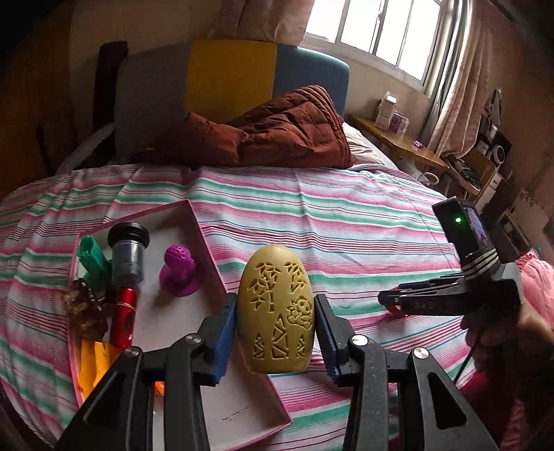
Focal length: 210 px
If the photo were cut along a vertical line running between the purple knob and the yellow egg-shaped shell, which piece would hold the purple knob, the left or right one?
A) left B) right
A

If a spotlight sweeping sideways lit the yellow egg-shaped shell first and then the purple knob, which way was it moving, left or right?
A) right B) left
B

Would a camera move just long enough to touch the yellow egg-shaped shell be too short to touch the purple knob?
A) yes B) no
A

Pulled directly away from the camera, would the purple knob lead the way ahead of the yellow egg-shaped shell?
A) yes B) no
A

